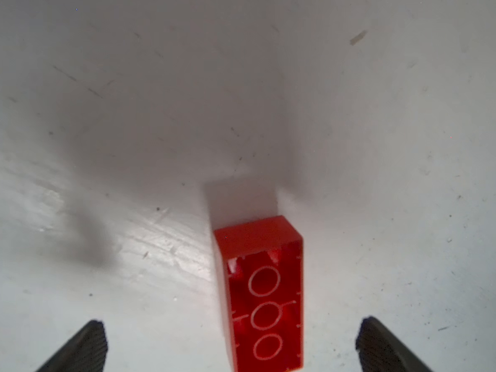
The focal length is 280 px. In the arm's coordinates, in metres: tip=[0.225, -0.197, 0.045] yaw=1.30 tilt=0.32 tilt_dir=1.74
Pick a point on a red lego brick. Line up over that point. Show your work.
Red lego brick: pixel (263, 304)
Spot straight below the gripper: (207, 265)
Offset right in the picture ≈ 0.018 m
Offset up in the picture ≈ -0.005 m
Picture right, in the arm's axes = (cos(yaw), sin(yaw)) = (cos(1.30), sin(1.30)) = (0.267, 0.964)
Picture up, in the arm's axes = (-sin(yaw), cos(yaw)) = (-0.964, 0.267)
Move = offset right × picture right + offset up × picture up = 0.018 × (0.267, 0.964) + (-0.005) × (-0.964, 0.267) = (0.010, 0.016) m
Target = tip + move = (0.225, -0.197) + (0.010, 0.016) = (0.235, -0.181) m
Length of the move = √(0.010² + 0.016²) = 0.019 m
Lined up before moving (within 0.02 m)? 0.019 < 0.02, so yes
